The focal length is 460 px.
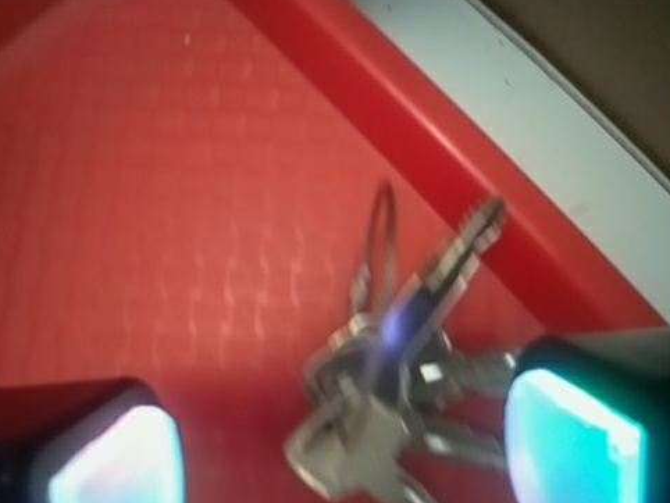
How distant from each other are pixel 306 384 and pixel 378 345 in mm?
18

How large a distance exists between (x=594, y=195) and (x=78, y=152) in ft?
0.468

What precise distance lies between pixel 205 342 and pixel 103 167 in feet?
0.176

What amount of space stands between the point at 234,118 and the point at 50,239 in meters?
0.057

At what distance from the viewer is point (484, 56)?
0.439ft

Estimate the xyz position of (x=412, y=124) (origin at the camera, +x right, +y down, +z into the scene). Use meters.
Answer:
(0.018, -0.030, 0.108)

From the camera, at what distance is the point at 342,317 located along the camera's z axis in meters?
0.113

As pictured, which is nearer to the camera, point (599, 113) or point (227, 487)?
point (227, 487)

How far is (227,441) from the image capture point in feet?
0.352

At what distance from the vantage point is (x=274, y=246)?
0.117m

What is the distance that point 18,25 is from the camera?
0.126m

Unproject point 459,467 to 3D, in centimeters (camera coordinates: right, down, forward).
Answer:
(2.9, 5.1, 10.6)

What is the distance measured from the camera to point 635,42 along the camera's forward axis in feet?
0.356

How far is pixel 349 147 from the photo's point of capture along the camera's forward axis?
0.400ft

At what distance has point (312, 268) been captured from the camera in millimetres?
116

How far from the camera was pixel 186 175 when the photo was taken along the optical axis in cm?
12.0

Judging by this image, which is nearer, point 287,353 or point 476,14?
point 287,353

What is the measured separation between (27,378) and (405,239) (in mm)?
99

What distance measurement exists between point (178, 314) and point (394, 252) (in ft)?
0.182

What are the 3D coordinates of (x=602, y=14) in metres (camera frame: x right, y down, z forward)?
(0.069, -0.061, 0.110)

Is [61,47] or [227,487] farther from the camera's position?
[61,47]
